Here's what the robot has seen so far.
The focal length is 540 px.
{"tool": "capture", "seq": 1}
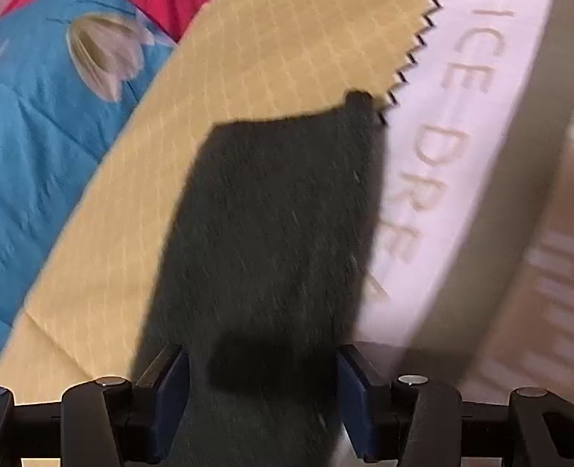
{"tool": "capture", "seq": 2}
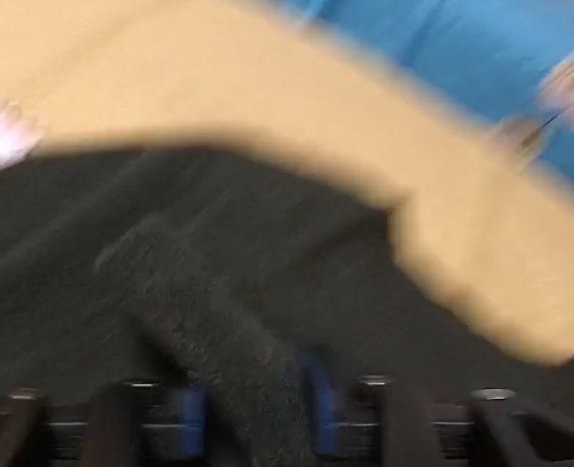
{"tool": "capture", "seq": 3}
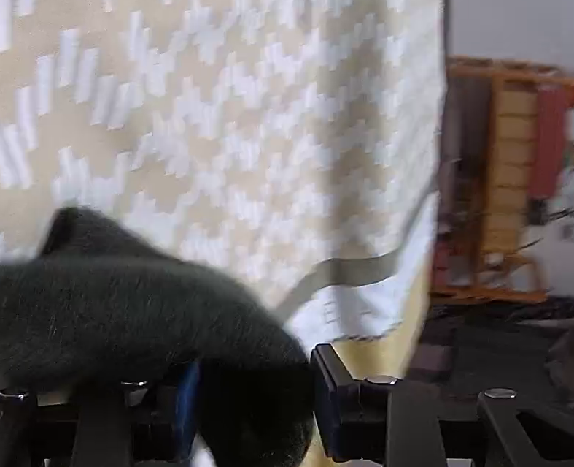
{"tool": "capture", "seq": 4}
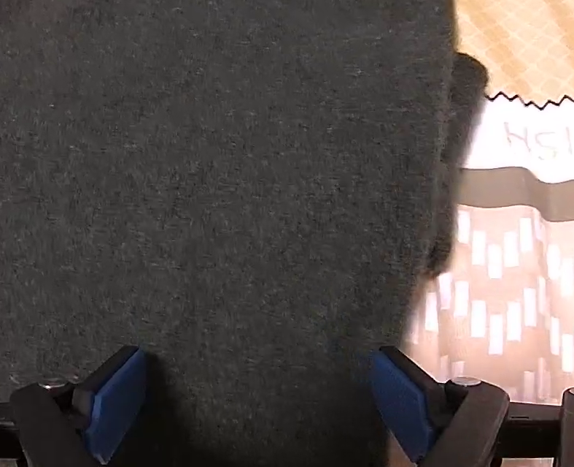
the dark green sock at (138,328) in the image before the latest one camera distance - 10.4cm
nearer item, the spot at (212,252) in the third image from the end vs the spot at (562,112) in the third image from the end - the spot at (212,252) in the third image from the end
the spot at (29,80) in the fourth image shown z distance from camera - 22.7cm
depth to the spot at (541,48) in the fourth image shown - 27.1cm
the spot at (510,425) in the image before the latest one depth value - 7.9cm
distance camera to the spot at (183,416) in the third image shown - 9.0cm
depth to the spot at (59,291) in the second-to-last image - 9.9cm
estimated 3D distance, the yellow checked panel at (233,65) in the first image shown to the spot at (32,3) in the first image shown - 85.4cm
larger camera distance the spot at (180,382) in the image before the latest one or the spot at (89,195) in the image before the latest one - the spot at (89,195) in the image before the latest one
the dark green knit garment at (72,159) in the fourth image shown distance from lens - 20.9cm
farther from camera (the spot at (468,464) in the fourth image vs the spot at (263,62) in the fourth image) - the spot at (263,62) in the fourth image
